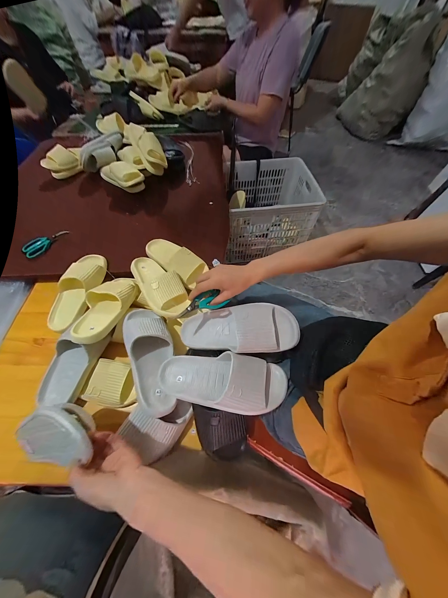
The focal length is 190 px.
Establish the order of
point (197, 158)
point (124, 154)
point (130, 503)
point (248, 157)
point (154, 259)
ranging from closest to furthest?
1. point (130, 503)
2. point (154, 259)
3. point (124, 154)
4. point (197, 158)
5. point (248, 157)

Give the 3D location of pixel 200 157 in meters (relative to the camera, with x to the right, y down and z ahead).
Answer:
(-0.134, -0.820, 1.130)

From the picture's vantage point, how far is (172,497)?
0.250 metres

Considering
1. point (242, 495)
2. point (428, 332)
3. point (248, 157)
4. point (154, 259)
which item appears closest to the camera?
point (428, 332)

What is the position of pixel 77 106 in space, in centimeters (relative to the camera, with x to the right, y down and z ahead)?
(-111.3, -146.5, 148.3)

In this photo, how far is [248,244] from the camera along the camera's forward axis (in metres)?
1.252

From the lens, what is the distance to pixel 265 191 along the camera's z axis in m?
1.444

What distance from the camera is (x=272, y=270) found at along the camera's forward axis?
41.0cm

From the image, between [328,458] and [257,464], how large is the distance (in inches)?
10.31

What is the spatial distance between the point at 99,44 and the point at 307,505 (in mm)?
3208

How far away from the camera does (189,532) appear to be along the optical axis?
227 millimetres

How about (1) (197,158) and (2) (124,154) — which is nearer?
(2) (124,154)

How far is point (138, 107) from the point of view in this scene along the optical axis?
1232 millimetres

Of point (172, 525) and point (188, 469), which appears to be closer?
point (172, 525)

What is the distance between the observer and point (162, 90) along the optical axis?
1242 mm

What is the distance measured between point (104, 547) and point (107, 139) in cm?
138.3

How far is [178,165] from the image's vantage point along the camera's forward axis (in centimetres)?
92.9

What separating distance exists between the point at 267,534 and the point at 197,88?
199.4 cm

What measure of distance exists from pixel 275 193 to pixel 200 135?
64.1 centimetres

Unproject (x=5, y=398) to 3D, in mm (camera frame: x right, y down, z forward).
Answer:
(-568, 259, 507)

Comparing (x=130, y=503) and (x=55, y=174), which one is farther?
(x=55, y=174)

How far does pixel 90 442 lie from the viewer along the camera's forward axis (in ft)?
0.990

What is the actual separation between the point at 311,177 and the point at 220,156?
569 millimetres
